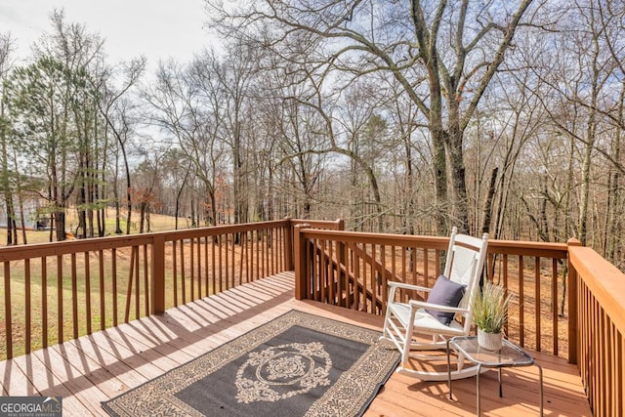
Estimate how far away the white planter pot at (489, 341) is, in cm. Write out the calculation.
Opposite edges: (477, 339), (502, 339)
Real span ≈ 17.0 cm
Apparent span = 502 − 477 = 25 px
Focal length ≈ 290 px
Distance = focal length × real span ÷ apparent span = 290 × 17.0 ÷ 25 = 197.2 cm
